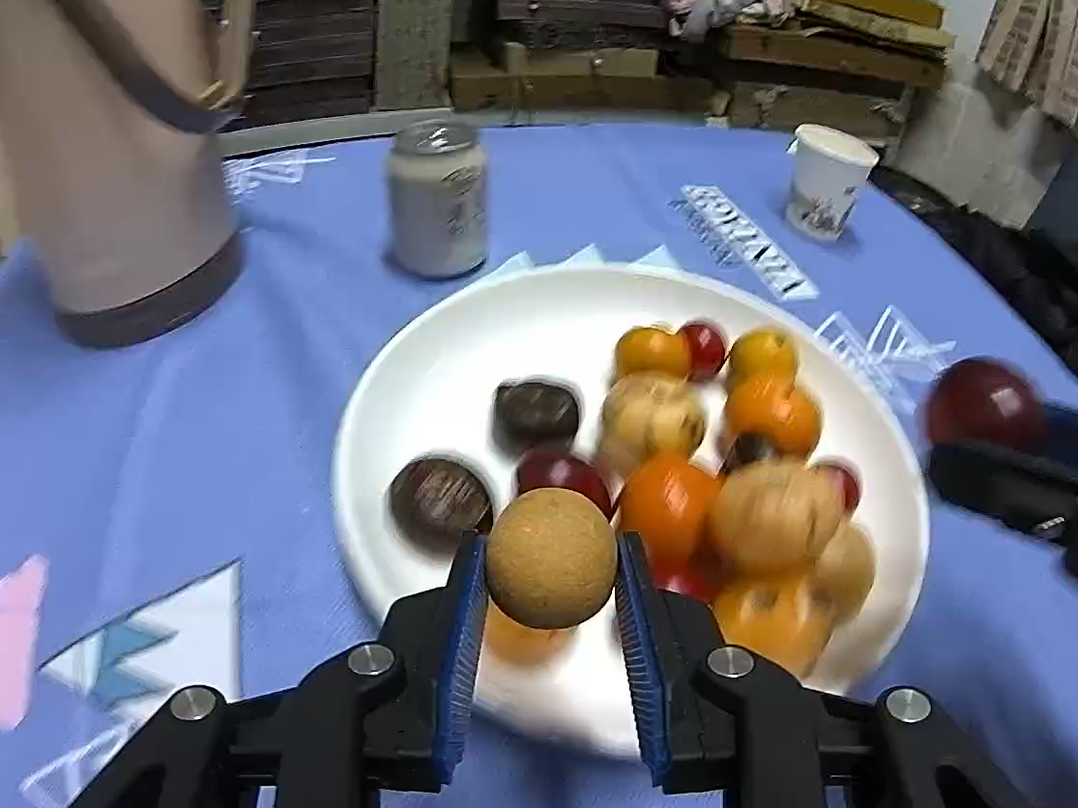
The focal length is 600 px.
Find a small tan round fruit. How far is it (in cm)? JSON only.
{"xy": [551, 562], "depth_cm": 10.6}
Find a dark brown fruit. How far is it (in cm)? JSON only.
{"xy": [439, 497], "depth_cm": 21.7}
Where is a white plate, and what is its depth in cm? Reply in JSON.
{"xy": [546, 322], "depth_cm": 32.1}
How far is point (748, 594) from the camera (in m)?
0.187
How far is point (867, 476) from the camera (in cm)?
25.8
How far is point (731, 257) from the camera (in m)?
0.423
